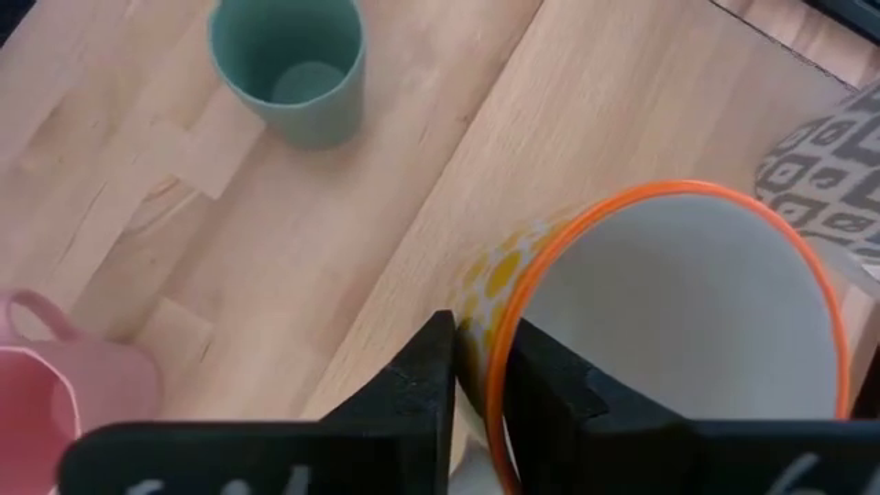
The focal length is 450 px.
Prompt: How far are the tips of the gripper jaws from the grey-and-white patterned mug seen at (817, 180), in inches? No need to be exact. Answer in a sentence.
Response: The distance from the fingertips to the grey-and-white patterned mug seen at (817, 180) is 7 in.

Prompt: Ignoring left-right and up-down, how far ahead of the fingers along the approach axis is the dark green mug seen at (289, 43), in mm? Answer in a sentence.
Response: Projected onto the approach axis, the distance from the fingertips to the dark green mug seen at (289, 43) comes to 250 mm.

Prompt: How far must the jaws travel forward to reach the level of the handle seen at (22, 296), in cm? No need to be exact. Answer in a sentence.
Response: The remaining forward travel before the fingers are even with the handle seen at (22, 296) is 14 cm.

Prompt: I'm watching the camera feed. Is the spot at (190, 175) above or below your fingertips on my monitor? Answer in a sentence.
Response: The spot at (190, 175) appears above the fingertips in the 2D image.

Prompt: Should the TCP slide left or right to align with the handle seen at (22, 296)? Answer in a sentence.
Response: The lateral correction needed for the handle seen at (22, 296) is to the left.

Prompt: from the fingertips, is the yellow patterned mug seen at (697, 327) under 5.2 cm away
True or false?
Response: False.

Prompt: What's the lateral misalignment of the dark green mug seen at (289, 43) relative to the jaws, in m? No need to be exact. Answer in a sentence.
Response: The off-center distance of the dark green mug seen at (289, 43) from the gripper centerline is 0.12 m left.

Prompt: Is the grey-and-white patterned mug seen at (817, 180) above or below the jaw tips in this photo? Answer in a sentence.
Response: The grey-and-white patterned mug seen at (817, 180) appears above the jaw tips in the photo.

